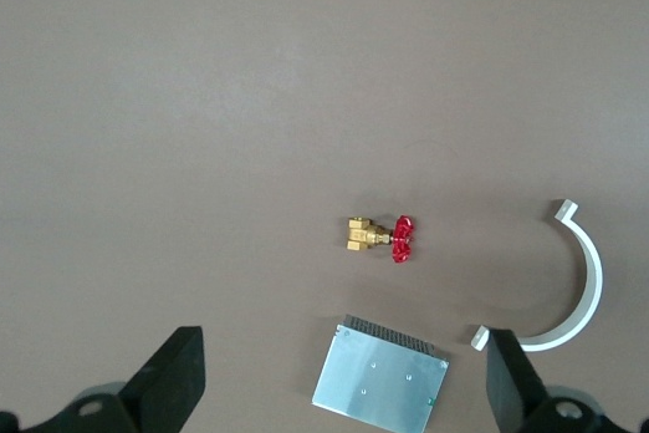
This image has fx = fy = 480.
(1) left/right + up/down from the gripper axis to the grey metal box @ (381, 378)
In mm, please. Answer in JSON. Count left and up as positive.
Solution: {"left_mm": -16, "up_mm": -198}
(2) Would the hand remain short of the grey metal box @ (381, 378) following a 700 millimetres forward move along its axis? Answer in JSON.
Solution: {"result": false}
